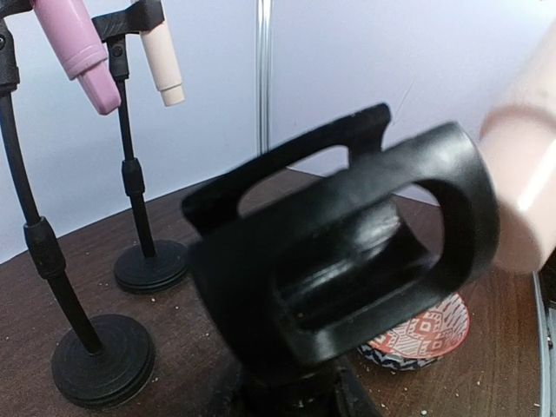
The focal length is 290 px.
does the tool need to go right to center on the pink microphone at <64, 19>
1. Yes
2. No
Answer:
2
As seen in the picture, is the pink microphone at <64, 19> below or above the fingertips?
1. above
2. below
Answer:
1
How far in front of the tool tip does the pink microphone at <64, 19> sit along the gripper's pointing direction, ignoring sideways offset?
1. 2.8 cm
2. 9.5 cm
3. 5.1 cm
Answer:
2
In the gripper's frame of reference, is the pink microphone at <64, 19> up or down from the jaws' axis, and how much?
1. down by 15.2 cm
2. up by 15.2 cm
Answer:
2
